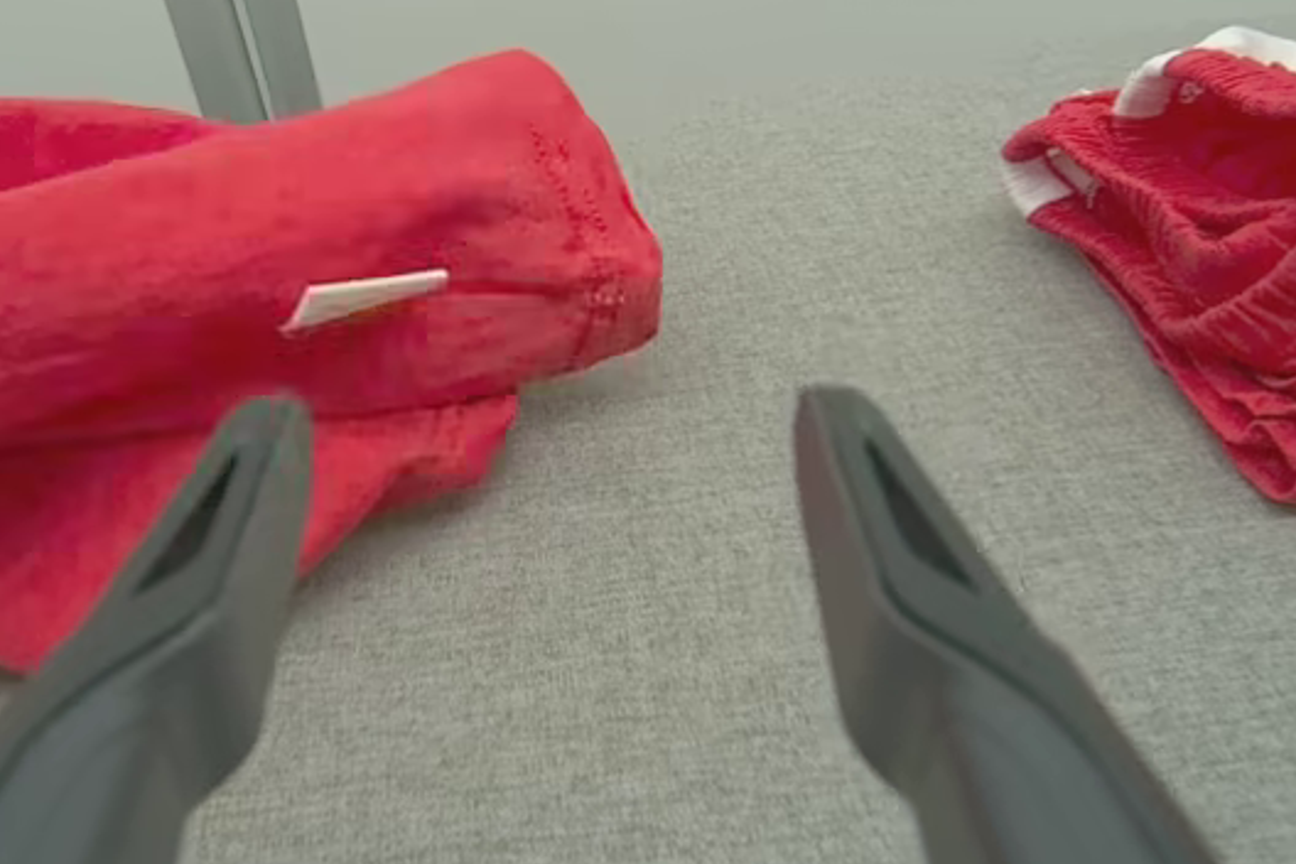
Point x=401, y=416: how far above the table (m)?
0.020 m
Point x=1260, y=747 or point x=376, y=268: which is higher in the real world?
point x=376, y=268
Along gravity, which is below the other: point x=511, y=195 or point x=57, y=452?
point x=57, y=452
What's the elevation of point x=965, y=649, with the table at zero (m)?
0.117 m
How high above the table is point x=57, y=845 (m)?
0.126 m
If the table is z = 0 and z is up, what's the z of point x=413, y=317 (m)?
0.040 m
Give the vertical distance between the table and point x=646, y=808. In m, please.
0.000 m
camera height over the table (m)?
0.185 m
